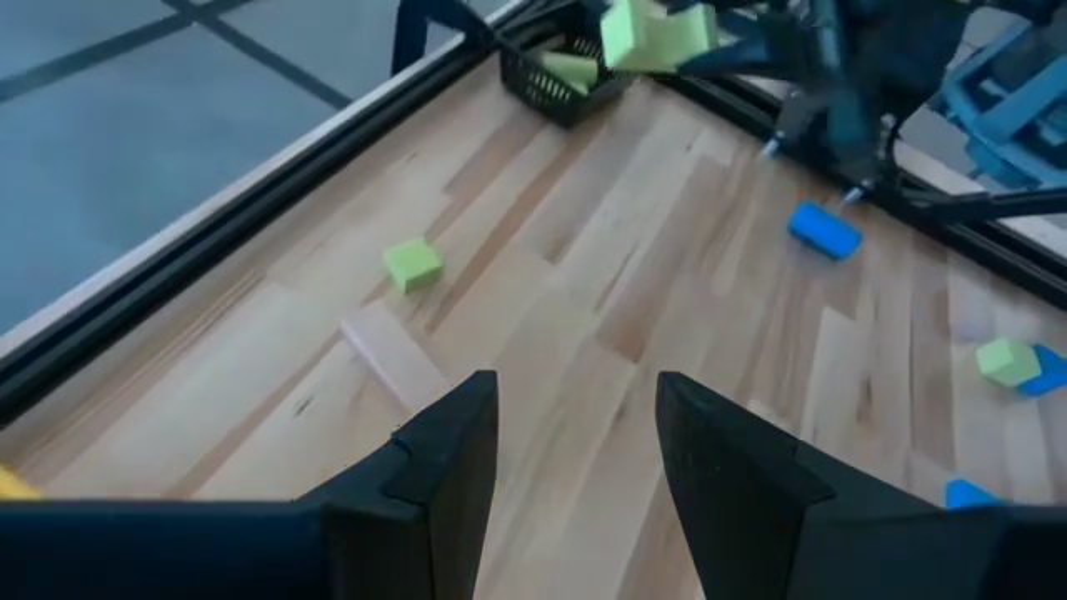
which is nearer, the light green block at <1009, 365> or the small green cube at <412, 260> The small green cube is closest.
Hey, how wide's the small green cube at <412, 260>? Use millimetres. My estimate is 34 mm.
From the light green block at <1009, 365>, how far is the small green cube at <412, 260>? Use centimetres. It comes to 54.1 cm.
